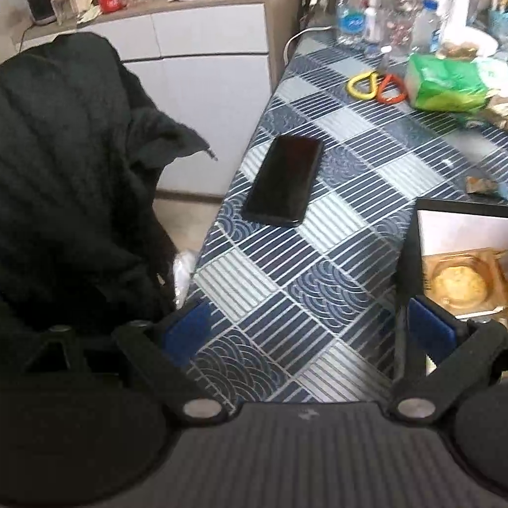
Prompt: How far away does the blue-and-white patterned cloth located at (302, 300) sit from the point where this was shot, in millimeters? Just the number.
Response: 377

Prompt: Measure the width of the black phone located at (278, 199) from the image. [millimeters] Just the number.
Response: 75

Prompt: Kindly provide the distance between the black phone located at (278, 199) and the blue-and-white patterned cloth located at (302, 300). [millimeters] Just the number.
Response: 138

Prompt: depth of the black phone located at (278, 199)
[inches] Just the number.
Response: 17.9

